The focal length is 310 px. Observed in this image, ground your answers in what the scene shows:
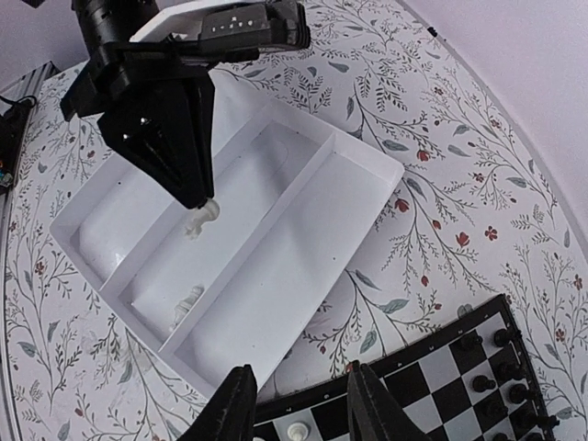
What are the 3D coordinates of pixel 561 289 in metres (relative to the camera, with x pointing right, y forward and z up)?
(0.305, 0.262, -0.082)

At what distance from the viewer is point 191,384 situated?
21.7 centimetres

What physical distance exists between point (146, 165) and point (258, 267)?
137 mm

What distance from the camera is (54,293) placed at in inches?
10.35

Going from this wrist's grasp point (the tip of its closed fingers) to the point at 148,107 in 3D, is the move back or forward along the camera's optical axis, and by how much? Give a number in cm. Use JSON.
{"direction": "forward", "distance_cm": 6.1}

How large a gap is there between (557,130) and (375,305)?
0.349m

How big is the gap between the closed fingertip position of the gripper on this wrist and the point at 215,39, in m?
0.150

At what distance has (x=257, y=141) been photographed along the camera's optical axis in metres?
0.337

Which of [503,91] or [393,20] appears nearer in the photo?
[503,91]

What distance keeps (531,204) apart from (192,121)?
1.233 feet

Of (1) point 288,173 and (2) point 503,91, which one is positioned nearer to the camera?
(1) point 288,173

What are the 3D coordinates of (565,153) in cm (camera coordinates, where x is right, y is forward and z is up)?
(36.5, 30.7, 8.7)

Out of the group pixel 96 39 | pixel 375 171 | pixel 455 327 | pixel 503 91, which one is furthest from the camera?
pixel 503 91

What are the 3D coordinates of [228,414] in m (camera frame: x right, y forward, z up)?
(-0.017, 0.066, -0.049)

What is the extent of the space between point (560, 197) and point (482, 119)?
153mm

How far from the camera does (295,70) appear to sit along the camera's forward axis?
392 millimetres

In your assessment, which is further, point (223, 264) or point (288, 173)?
point (288, 173)

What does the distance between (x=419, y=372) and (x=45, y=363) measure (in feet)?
1.195

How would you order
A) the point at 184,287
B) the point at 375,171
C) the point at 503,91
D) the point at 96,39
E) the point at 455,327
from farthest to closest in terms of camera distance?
the point at 503,91 → the point at 375,171 → the point at 184,287 → the point at 455,327 → the point at 96,39

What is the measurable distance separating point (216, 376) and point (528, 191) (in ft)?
1.318

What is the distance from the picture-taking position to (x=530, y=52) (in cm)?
30.6

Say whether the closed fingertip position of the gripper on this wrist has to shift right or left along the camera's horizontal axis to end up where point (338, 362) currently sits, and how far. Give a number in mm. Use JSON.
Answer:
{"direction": "right", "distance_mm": 35}

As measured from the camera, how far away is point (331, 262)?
0.917ft

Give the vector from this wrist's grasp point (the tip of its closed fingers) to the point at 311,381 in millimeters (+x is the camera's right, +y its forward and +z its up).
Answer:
(13, 144, -84)

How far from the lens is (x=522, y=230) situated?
0.963 ft

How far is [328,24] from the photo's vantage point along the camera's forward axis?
0.447 meters

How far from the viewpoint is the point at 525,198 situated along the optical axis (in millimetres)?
310
